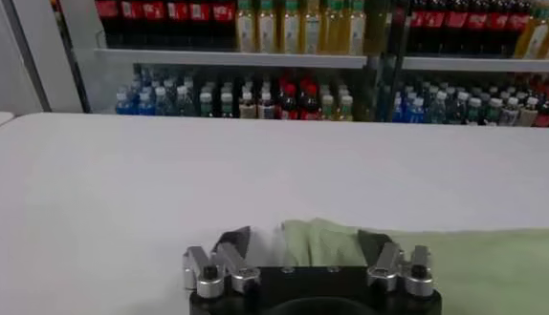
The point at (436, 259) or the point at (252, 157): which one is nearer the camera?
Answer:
point at (436, 259)
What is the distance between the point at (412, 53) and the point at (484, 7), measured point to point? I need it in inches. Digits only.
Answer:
10.4
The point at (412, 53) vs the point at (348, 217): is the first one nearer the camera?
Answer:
no
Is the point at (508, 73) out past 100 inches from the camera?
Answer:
no
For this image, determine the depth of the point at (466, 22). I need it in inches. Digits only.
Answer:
40.7
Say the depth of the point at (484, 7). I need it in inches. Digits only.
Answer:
39.9
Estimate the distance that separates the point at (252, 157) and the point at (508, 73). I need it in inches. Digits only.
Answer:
57.6
